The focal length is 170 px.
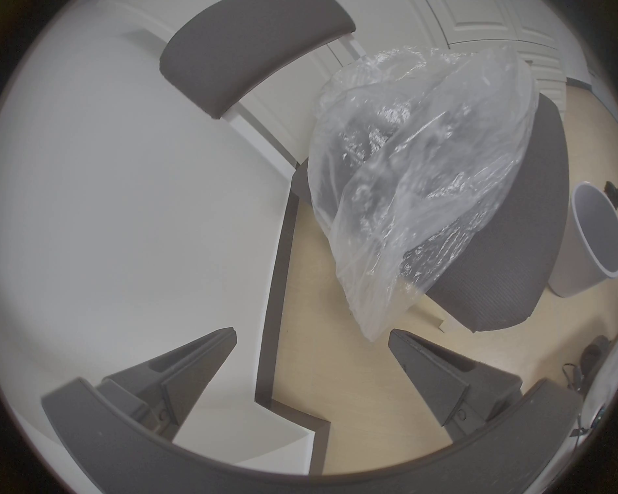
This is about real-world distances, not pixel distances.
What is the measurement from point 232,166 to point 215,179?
0.142 meters

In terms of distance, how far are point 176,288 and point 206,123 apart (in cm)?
76.9

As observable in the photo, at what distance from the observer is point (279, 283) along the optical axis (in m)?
0.796

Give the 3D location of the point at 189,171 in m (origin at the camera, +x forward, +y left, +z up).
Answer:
(0.554, 0.471, 0.302)

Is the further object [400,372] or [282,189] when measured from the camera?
[282,189]

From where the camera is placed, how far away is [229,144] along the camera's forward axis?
29.29 inches

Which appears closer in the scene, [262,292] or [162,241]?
[162,241]

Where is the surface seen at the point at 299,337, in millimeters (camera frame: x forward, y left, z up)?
(637, 39, -370)

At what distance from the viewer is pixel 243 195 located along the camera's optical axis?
0.759 metres

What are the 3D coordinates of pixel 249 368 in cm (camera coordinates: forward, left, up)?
(54.5, 22.9, -46.5)

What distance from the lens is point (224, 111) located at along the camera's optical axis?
0.225 meters

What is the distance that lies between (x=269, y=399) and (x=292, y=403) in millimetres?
117

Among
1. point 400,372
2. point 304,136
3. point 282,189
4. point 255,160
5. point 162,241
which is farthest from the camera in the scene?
point 282,189

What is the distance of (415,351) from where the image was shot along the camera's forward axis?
6.4 cm

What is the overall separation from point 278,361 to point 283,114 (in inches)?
40.82

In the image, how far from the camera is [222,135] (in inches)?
28.03

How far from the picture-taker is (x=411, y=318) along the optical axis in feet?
1.410

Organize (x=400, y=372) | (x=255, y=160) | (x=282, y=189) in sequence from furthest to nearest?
1. (x=282, y=189)
2. (x=255, y=160)
3. (x=400, y=372)

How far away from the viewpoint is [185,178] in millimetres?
535

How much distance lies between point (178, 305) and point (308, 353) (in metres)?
0.486

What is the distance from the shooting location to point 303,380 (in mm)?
535

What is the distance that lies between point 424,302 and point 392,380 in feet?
0.811
